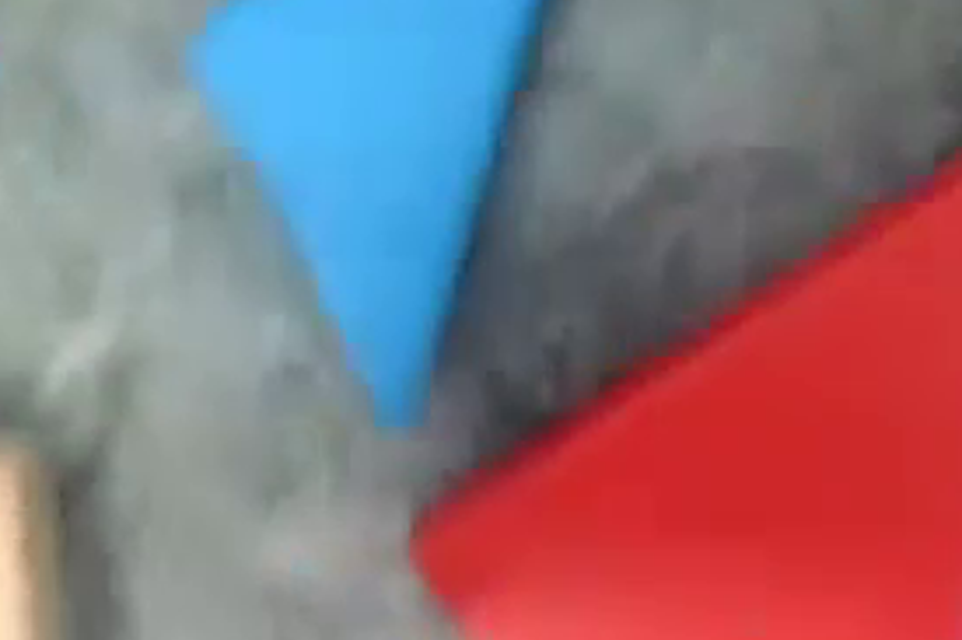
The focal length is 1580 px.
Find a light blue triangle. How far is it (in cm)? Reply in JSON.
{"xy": [397, 78], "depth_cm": 12.5}
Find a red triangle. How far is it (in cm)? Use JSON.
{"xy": [785, 571], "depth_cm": 13.7}
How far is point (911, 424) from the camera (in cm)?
13.2
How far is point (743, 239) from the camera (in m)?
0.138
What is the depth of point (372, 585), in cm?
15.0
